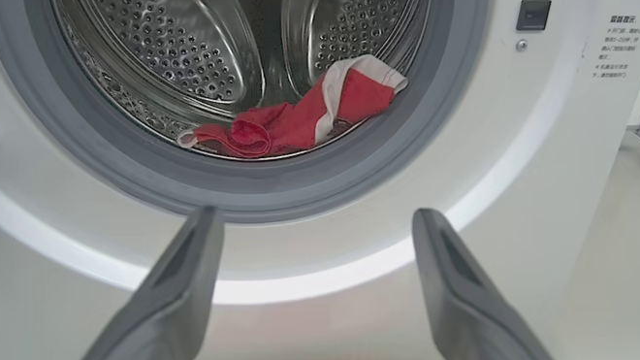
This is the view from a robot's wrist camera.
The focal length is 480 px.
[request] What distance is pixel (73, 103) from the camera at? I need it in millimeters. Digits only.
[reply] 324
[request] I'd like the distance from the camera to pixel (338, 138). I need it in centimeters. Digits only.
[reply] 41.2
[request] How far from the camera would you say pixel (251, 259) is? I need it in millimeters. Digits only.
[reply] 404
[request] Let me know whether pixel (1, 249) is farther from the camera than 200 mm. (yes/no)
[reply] Yes.
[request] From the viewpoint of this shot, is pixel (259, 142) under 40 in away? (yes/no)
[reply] Yes.
